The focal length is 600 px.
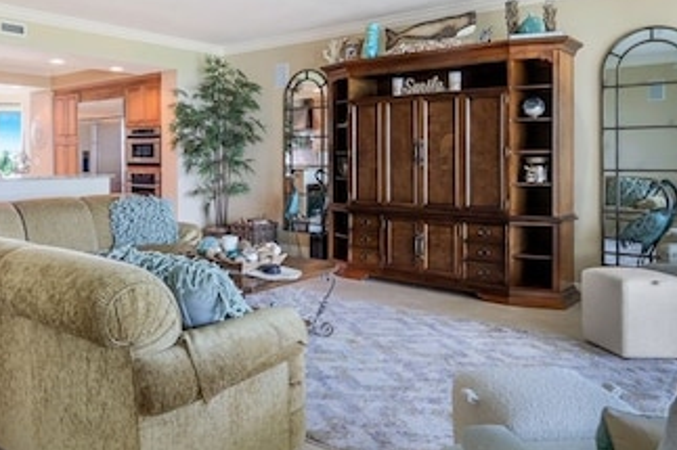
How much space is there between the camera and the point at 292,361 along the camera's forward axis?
248cm

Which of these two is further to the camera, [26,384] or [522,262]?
[522,262]

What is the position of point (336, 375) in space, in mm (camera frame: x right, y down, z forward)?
(-40, 819, 3472)

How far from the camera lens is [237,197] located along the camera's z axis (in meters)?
7.59

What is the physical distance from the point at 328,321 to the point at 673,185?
2974 millimetres

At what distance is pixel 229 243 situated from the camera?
13.5ft

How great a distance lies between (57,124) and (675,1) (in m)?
7.70

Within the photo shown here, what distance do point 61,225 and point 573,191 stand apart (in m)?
4.28

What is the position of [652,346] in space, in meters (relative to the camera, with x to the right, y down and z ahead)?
(1.81, 0.69, 4.00)

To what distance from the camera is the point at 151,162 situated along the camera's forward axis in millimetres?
7439

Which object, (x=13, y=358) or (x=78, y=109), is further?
(x=78, y=109)

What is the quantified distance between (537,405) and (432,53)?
4.05 m

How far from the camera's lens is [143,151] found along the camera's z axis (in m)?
7.51

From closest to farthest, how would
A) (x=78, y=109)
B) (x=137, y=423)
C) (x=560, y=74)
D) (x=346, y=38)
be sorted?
(x=137, y=423), (x=560, y=74), (x=346, y=38), (x=78, y=109)

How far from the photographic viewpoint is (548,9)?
509 centimetres

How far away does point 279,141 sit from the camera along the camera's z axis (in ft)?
23.3

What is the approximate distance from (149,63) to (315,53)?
1.96m

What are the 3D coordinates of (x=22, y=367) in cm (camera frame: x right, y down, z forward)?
(-121, 54, 220)

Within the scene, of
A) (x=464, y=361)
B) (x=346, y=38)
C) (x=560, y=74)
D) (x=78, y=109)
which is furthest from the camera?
(x=78, y=109)

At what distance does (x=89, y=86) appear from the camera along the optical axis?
26.1ft

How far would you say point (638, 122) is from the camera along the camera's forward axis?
529 cm

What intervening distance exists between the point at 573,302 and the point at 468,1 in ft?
9.19

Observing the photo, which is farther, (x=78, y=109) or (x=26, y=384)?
(x=78, y=109)
